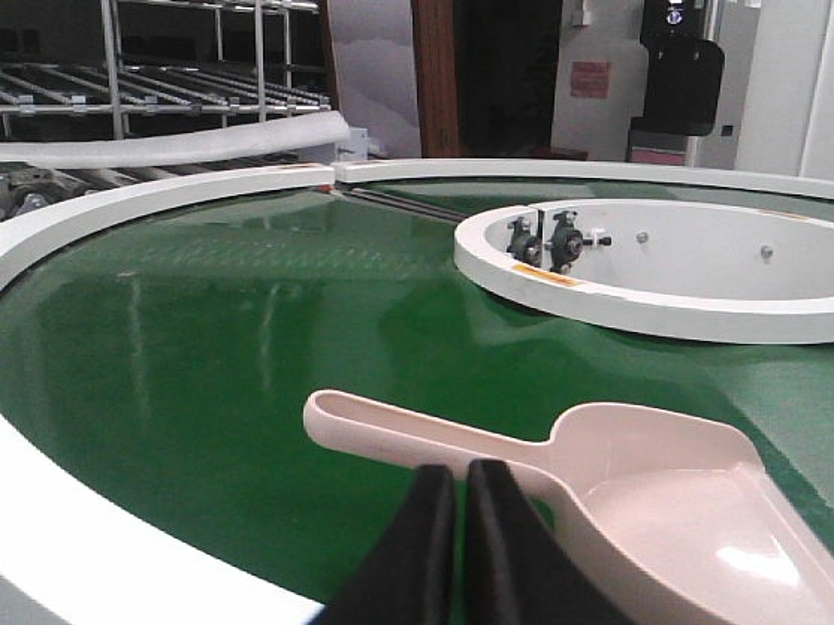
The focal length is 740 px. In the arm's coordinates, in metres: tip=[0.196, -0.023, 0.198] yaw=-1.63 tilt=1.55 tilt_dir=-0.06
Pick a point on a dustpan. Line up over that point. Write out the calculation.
Dustpan: at (701, 522)
Where the gripper would land: (457, 511)
Gap right in the picture ≈ 0.148 m
Gap up in the picture ≈ 0.249 m
Picture right, in the arm's axes = (cos(yaw), sin(yaw)) = (cos(-1.63), sin(-1.63)) = (-0.059, -0.998)
Picture up, in the arm's axes = (-sin(yaw), cos(yaw)) = (0.998, -0.059)
Move = gap right · picture right + gap up · picture up = 0.148 · (-0.059, -0.998) + 0.249 · (0.998, -0.059) = (0.240, -0.162) m
Target = tip + move = (0.196, -0.023) + (0.240, -0.162) = (0.436, -0.185) m
Distance to move = √(0.240² + (-0.162)²) = 0.290 m
Lined up to begin with (within 0.02 m)? 0.290 ≥ 0.02, so no
